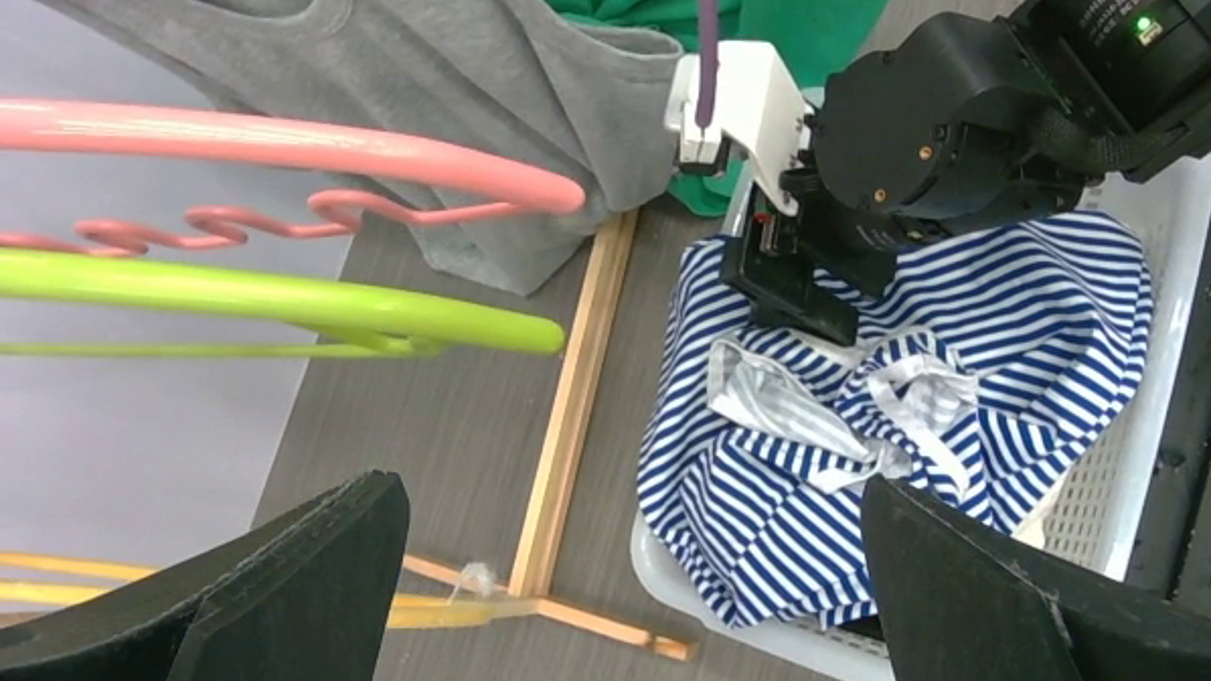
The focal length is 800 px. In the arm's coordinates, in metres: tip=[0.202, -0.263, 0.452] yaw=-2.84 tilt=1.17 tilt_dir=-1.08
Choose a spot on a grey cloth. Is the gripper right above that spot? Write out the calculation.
Grey cloth: at (339, 9)
Where the gripper would land: (900, 563)
Gap right in the image ≈ -0.186 m
Gap up in the image ≈ 0.237 m
Image right, in the arm's axes = (cos(yaw), sin(yaw)) = (cos(-2.84), sin(-2.84)) = (-0.955, -0.297)
Image up, in the arm's axes = (-sin(yaw), cos(yaw)) = (0.297, -0.955)
Move = gap right × image right + gap up × image up = -0.186 × (-0.955, -0.297) + 0.237 × (0.297, -0.955) = (0.248, -0.171) m
Goal = tip + move = (0.202, -0.263) + (0.248, -0.171) = (0.450, -0.434) m
Length of the move = √(0.248² + (-0.171)²) = 0.301 m
Lined up (within 0.02 m)? 0.301 ≥ 0.02, so no
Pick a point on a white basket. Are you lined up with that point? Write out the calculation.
White basket: at (1090, 525)
Where the gripper would land: (900, 563)
Gap right in the image ≈ 0.109 m
Gap up in the image ≈ 0.014 m
Image right, in the arm's axes = (cos(yaw), sin(yaw)) = (cos(-2.84), sin(-2.84)) = (-0.955, -0.297)
Image up, in the arm's axes = (-sin(yaw), cos(yaw)) = (0.297, -0.955)
Move = gap right × image right + gap up × image up = 0.109 × (-0.955, -0.297) + 0.014 × (0.297, -0.955) = (-0.100, -0.046) m
Goal = tip + move = (0.202, -0.263) + (-0.100, -0.046) = (0.102, -0.309) m
Length of the move = √((-0.100)² + (-0.046)²) = 0.110 m
Lined up (within 0.02 m)? 0.110 ≥ 0.02, so no
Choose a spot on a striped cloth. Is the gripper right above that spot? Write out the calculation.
Striped cloth: at (1001, 351)
Where the gripper would land: (900, 563)
Gap right in the image ≈ 0.075 m
Gap up in the image ≈ 0.111 m
Image right, in the arm's axes = (cos(yaw), sin(yaw)) = (cos(-2.84), sin(-2.84)) = (-0.955, -0.297)
Image up, in the arm's axes = (-sin(yaw), cos(yaw)) = (0.297, -0.955)
Move = gap right × image right + gap up × image up = 0.075 × (-0.955, -0.297) + 0.111 × (0.297, -0.955) = (-0.039, -0.128) m
Goal = tip + move = (0.202, -0.263) + (-0.039, -0.128) = (0.163, -0.391) m
Length of the move = √((-0.039)² + (-0.128)²) = 0.134 m
Lined up (within 0.02 m)? 0.134 ≥ 0.02, so no
